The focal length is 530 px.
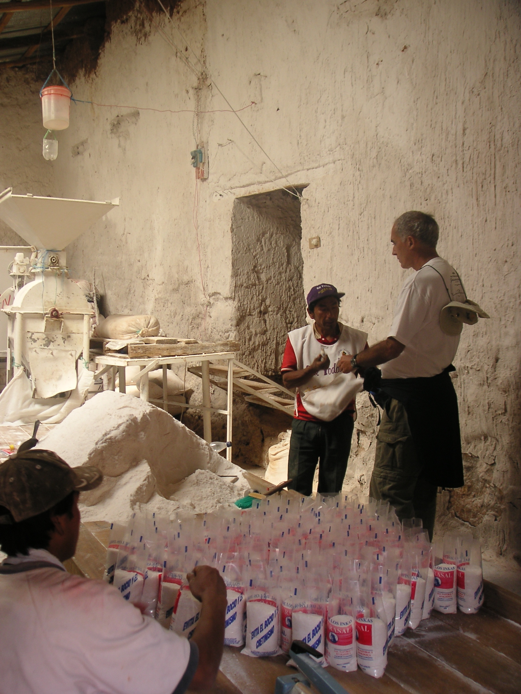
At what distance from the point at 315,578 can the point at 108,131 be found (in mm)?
7507

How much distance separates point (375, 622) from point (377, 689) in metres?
0.13

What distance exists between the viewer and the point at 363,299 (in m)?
3.86

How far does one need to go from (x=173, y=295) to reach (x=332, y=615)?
537cm

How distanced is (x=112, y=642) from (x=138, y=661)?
0.19 feet

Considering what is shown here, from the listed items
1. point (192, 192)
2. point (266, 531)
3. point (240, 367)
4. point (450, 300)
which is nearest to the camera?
point (266, 531)

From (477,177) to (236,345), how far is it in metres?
2.34

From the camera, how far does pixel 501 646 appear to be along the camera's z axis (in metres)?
1.27

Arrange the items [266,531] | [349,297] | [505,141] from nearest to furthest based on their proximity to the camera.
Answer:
[266,531]
[505,141]
[349,297]

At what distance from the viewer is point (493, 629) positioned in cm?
135

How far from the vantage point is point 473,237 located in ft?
10.3

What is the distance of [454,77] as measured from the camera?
322cm

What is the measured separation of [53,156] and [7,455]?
3.55 m

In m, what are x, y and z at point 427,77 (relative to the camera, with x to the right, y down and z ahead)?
(1.07, -1.73, 3.38)

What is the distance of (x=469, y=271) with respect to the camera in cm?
316

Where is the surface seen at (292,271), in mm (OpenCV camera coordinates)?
(349, -831, 5805)

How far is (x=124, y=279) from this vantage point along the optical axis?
741 centimetres

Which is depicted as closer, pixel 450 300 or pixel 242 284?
pixel 450 300

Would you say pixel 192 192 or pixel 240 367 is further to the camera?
pixel 192 192

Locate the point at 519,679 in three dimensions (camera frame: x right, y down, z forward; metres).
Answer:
(0.56, 0.72, 1.15)

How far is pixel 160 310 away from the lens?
655cm

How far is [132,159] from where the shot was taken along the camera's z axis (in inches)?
274

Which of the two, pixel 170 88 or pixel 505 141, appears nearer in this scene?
pixel 505 141
